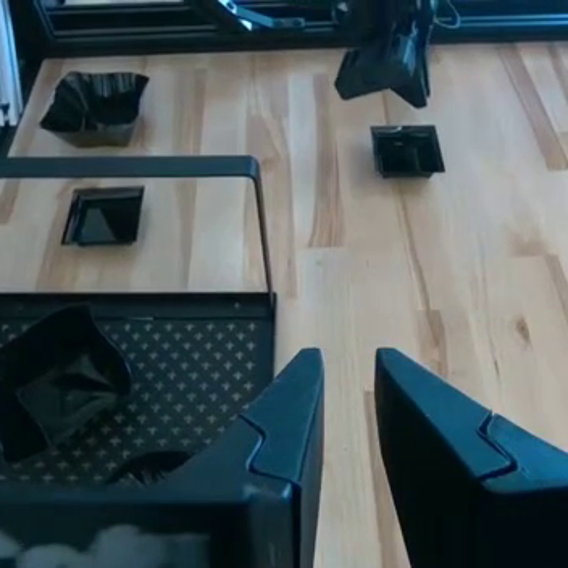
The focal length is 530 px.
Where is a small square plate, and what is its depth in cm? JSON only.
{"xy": [104, 220], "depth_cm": 45.2}
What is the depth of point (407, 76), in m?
0.367
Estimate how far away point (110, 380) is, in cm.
37.0
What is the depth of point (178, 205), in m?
0.470
